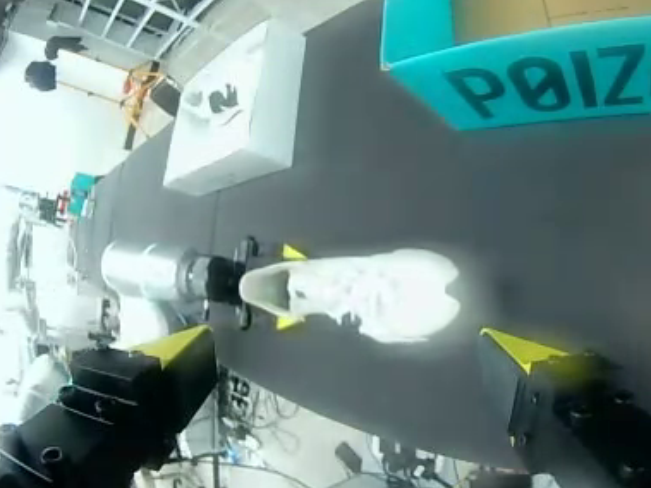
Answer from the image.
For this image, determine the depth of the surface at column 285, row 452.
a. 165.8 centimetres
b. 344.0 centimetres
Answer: a
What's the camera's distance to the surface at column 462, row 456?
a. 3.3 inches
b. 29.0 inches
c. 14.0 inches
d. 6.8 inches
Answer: c
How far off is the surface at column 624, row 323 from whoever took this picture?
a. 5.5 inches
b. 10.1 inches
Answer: b
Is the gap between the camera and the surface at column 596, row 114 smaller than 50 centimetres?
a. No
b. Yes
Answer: b
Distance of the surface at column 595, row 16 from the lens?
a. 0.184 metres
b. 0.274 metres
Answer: b
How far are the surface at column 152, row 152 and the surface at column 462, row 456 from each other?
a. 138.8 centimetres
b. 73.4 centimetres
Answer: a
